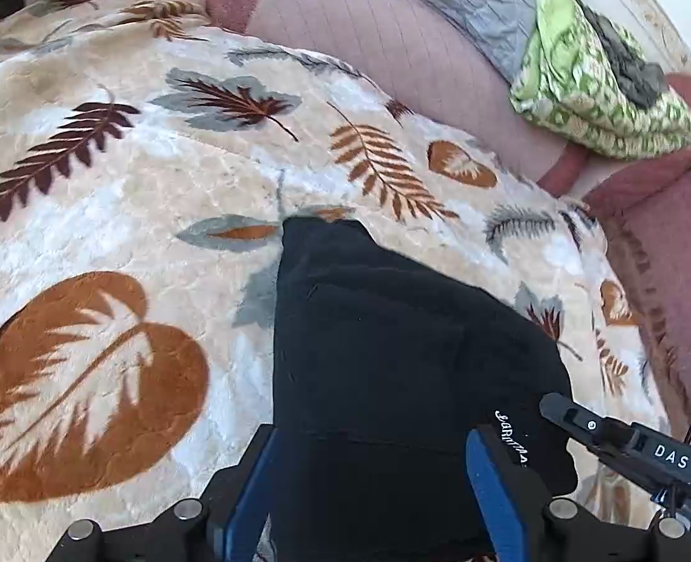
Q1. Need the closer of pixel (105, 405) and pixel (610, 161) to the camera.
A1. pixel (105, 405)

Q2. Need the closer of pixel (61, 398) and pixel (562, 60) to the camera.
A2. pixel (61, 398)

Q3. Need the closer of pixel (291, 424) and pixel (587, 148) to the camera.
A3. pixel (291, 424)

Q4. If you measured straight from pixel (610, 161) to pixel (291, 424) with a ruler, what would you get, in centimetres?
A4. 87.2 centimeters

